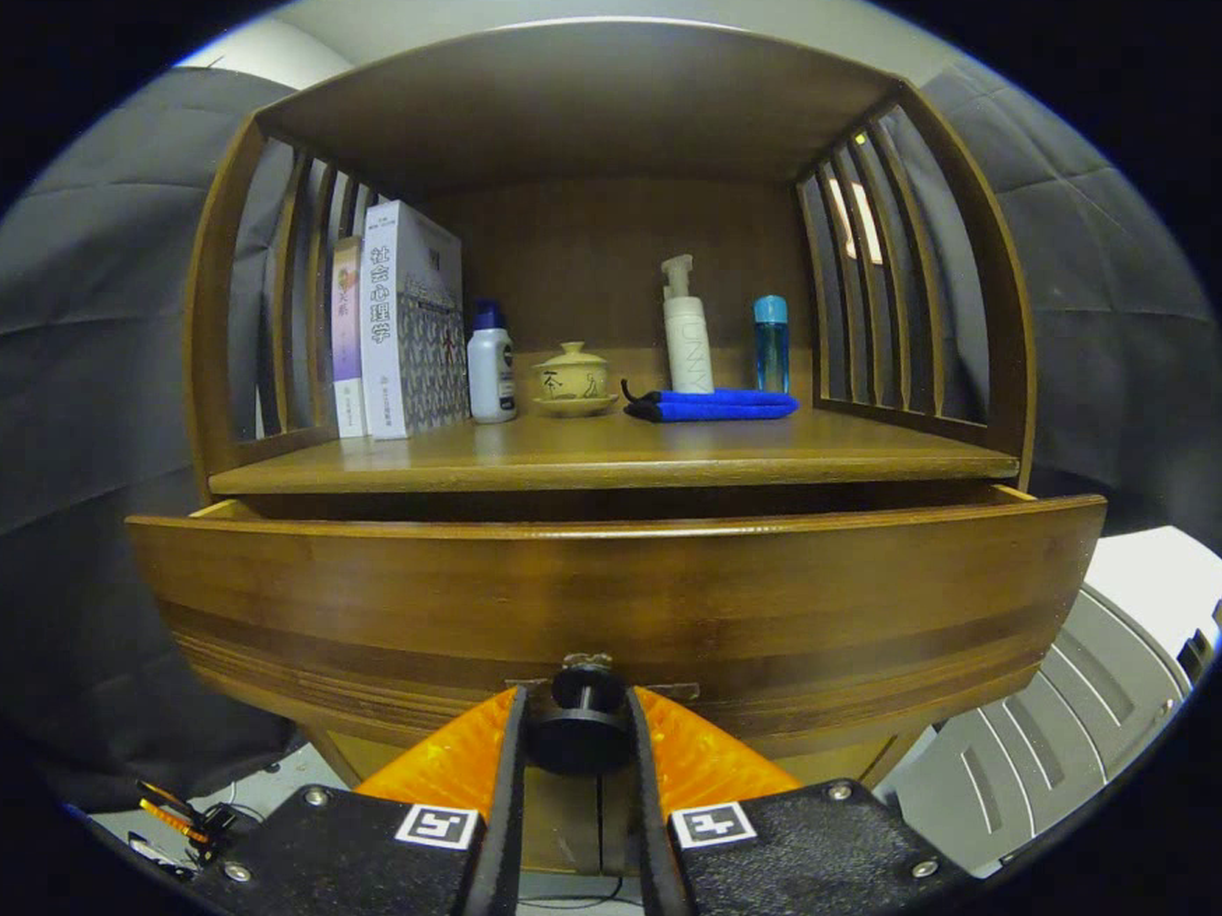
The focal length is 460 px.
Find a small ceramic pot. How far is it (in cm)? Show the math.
Pixel: (571, 375)
Endpoints: (534, 374), (607, 367)
Span in the image = sqrt((607 - 534)^2 + (374 - 367)^2) = 73 px
Physical span ≈ 6.9 cm
Distance = focal length * physical span / span in the image = 460 * 6.9 / 73 = 43.5 cm
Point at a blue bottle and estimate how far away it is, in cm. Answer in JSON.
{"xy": [769, 309], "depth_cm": 39.4}
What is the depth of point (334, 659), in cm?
17.6
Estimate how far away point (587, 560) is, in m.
0.150
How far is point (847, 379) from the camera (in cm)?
41.5
